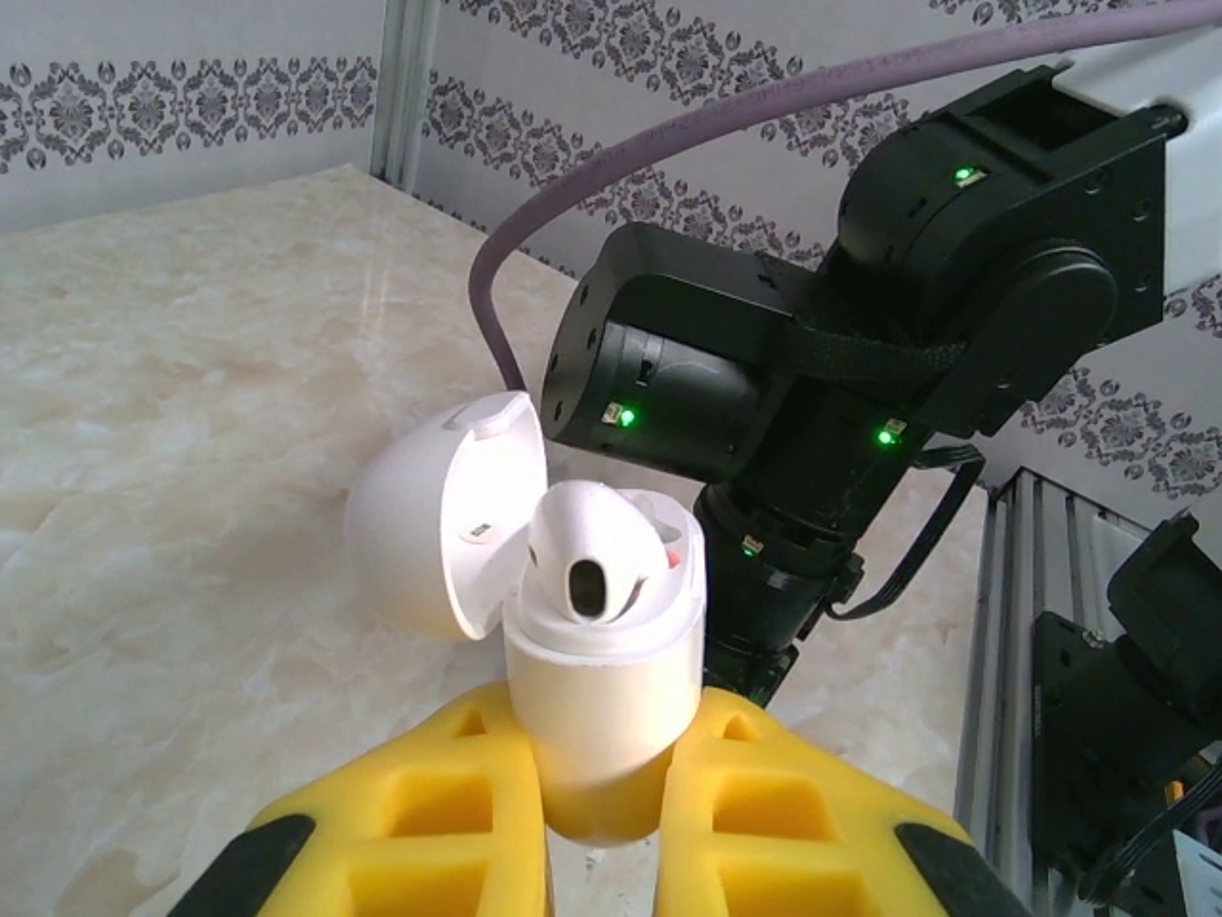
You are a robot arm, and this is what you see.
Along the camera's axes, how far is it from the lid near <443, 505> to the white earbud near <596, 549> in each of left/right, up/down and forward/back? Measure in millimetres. Right: 14 mm, down: 4 mm and forward: 0 mm.
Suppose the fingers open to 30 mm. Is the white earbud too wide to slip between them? No.
